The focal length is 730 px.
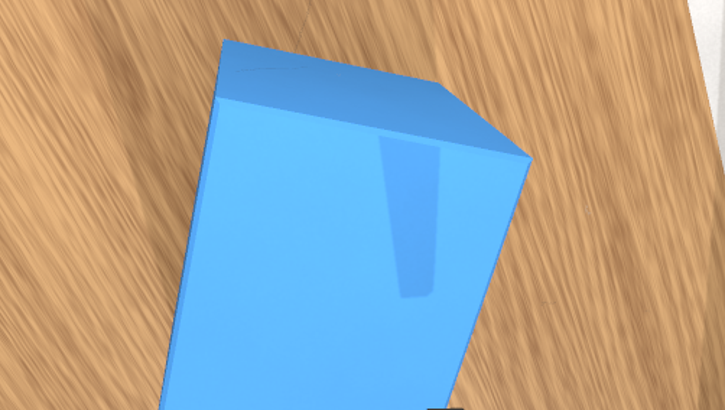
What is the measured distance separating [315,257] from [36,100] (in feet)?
0.325

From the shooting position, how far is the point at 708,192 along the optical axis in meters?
0.228

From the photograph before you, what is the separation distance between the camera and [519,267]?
8.96 inches

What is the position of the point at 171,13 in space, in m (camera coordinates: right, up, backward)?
(-0.049, 0.049, -0.185)

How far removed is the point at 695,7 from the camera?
0.683 ft

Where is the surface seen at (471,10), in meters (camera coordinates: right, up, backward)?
(0.028, 0.051, -0.197)

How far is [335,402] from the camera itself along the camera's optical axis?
150mm

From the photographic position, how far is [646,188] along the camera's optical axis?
224 millimetres

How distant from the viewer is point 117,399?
0.223 metres

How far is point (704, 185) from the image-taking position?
227mm

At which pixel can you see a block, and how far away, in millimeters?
(328, 282), 140 millimeters

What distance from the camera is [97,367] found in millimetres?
218
